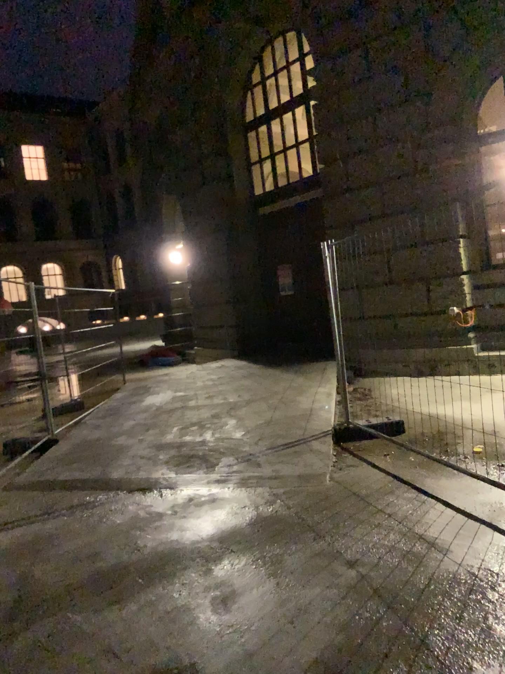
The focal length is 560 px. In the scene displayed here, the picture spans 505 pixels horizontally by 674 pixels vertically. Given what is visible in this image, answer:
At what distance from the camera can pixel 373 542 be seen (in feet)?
10.3

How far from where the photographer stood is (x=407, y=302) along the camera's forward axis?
13.9 ft

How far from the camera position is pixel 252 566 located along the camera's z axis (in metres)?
2.98

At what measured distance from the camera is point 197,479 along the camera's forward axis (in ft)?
15.0

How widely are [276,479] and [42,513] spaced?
5.85 feet

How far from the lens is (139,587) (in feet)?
9.50

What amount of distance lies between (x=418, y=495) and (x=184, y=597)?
1.79 meters

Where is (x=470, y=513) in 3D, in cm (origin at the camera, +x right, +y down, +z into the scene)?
(132, 111, 339)

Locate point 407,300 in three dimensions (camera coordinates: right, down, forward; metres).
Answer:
(1.18, -0.22, 4.22)

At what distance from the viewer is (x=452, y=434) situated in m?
3.90

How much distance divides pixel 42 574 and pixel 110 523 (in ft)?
2.27

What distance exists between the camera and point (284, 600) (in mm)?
2617

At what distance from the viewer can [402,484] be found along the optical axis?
13.1ft

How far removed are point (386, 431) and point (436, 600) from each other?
2135mm

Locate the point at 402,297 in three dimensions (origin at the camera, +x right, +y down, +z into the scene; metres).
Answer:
(1.15, -0.24, 4.28)

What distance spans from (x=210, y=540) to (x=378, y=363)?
2167 mm

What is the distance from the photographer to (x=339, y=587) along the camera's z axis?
106 inches
